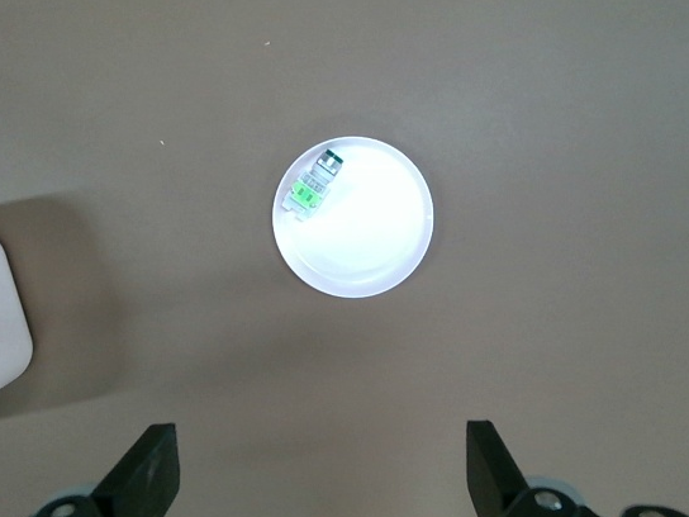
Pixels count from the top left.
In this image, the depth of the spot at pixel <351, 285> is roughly 0.58 m.
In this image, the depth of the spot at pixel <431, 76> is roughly 0.55 m.
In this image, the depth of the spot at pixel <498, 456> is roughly 0.12 m.
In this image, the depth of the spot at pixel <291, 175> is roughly 0.56 m.
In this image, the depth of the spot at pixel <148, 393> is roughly 0.62 m.
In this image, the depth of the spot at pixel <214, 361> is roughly 0.61 m.
